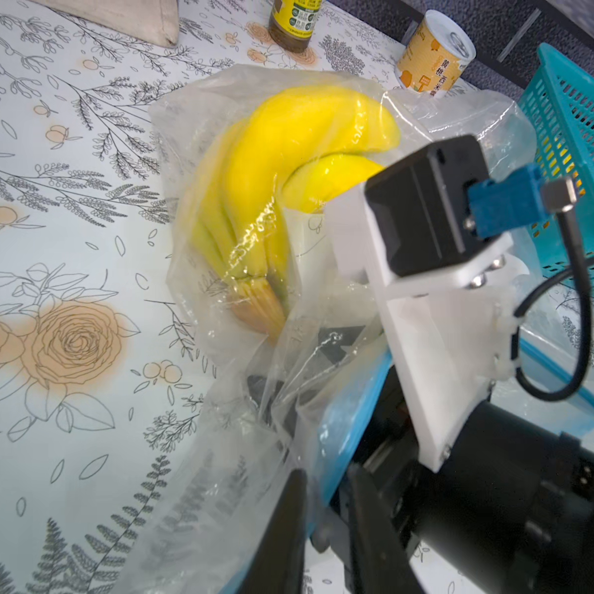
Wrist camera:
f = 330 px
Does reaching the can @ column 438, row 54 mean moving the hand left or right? right
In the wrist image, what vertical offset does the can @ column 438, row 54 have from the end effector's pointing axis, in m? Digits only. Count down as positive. -0.145
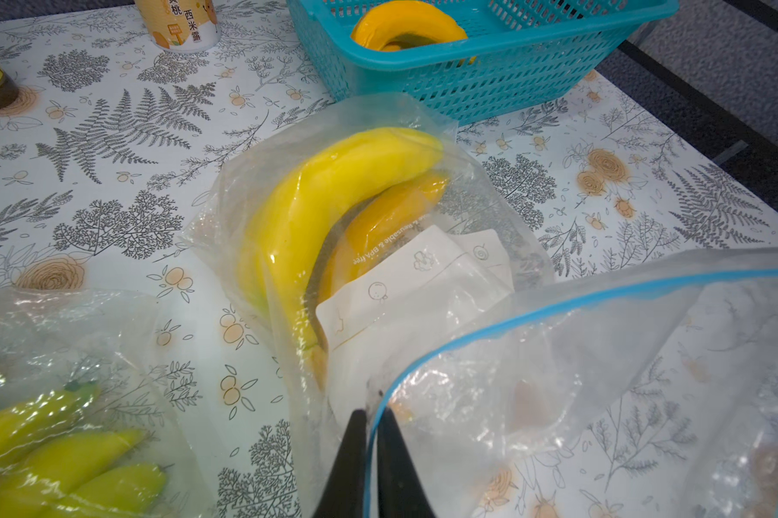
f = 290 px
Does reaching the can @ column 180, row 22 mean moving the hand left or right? left
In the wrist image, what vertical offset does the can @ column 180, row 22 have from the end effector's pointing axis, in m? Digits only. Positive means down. -0.154
